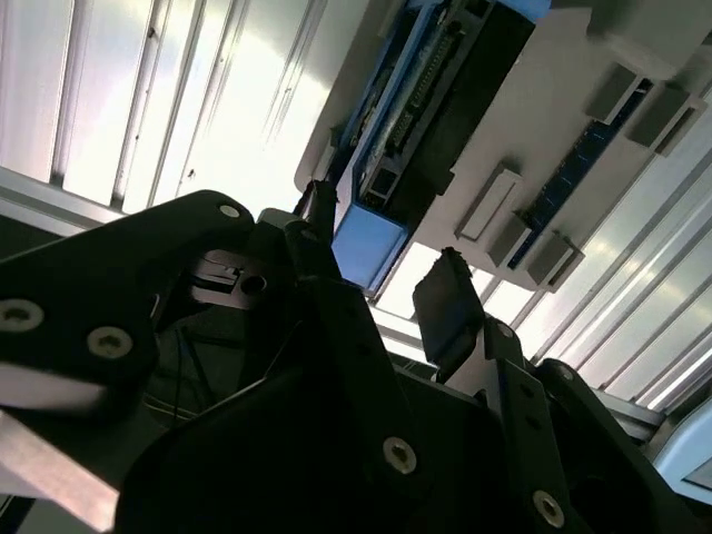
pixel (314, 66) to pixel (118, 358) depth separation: 205 millimetres.
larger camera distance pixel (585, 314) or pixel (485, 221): Pixel (585, 314).
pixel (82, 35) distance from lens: 252 millimetres.
